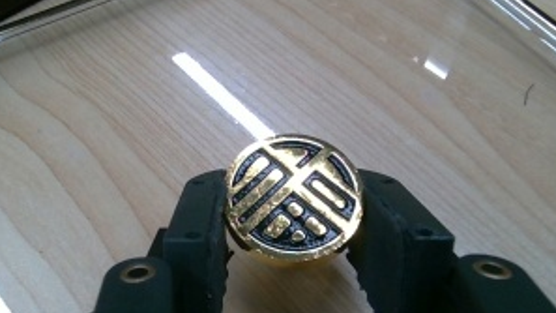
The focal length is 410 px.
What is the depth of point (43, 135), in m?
0.144
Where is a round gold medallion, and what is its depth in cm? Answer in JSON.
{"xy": [291, 178], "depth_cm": 9.5}
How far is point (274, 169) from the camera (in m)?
0.097
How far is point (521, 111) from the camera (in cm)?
14.3
